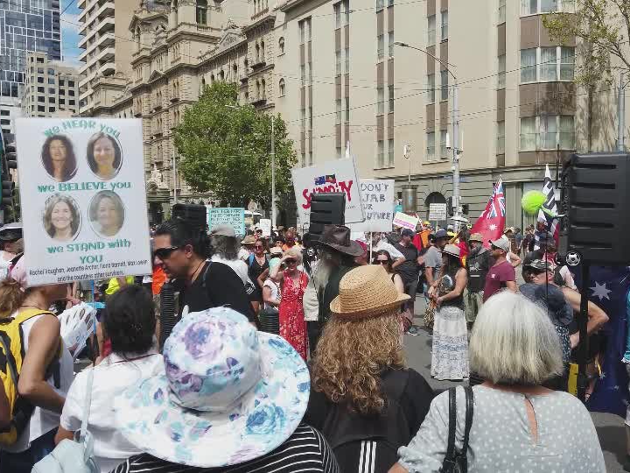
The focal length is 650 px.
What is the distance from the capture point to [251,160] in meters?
47.5

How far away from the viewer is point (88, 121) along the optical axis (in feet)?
13.6

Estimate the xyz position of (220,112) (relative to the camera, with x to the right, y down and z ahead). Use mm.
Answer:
(-6902, -9025, 47721)

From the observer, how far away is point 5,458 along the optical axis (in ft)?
12.0

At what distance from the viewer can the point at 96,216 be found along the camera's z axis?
427cm

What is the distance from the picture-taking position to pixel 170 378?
189 cm

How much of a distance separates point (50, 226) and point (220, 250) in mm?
3852

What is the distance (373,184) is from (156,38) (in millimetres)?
72296

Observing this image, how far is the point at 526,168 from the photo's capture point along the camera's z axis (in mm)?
29247

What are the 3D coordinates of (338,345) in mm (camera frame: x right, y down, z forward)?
(107, 498, 2977)

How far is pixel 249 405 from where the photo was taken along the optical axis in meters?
1.95

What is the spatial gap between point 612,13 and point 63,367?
110ft

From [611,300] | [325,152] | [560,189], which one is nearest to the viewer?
[560,189]

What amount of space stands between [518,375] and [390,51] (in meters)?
37.1

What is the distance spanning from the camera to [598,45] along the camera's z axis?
27434 mm

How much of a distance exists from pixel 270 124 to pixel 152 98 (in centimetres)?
3602

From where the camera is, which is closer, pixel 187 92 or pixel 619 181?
pixel 619 181

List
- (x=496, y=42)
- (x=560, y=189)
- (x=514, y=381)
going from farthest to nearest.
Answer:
(x=496, y=42)
(x=560, y=189)
(x=514, y=381)

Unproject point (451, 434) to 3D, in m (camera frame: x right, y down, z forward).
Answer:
(0.50, 0.73, 2.38)

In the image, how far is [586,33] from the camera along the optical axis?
27.3 meters

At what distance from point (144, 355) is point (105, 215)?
155 centimetres

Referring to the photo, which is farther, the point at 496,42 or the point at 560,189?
the point at 496,42

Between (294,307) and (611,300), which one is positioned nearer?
(611,300)
